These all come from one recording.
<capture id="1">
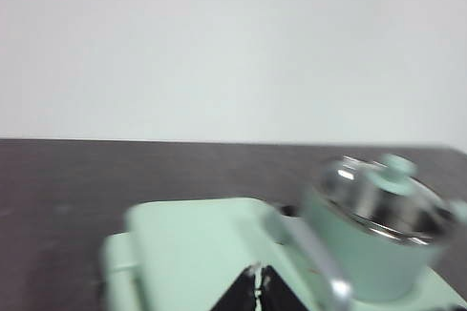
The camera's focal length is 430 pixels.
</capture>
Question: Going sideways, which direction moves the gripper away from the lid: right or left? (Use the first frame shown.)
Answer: left

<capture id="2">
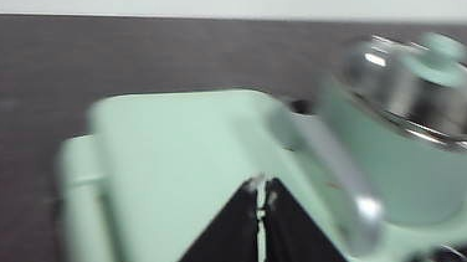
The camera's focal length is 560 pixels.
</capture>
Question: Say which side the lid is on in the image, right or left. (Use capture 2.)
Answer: right

